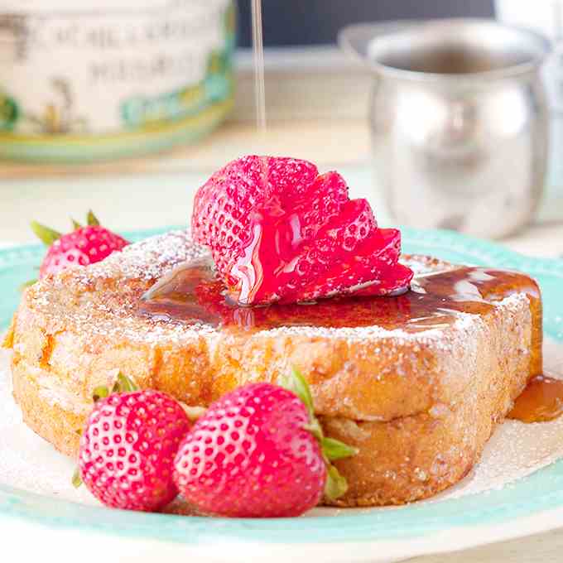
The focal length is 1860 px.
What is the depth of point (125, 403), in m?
0.377
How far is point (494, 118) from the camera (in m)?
0.597
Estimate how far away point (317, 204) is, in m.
0.409
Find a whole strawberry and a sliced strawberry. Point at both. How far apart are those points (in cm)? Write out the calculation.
Whole strawberry: at (258, 455), depth ≈ 36.5 cm
Sliced strawberry: at (291, 233), depth ≈ 40.8 cm
Offset in the image plane ≈ 4.5 cm
Depth offset = 40.8 - 36.5 = 4.3 cm
Straight-line distance = √(offset in the image plane² + depth offset²) = √(4.5² + 4.3²) = 6.2 cm
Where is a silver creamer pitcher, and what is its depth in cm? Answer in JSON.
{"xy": [456, 122], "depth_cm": 59.4}
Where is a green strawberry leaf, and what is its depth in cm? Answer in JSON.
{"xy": [318, 433], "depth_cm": 37.1}
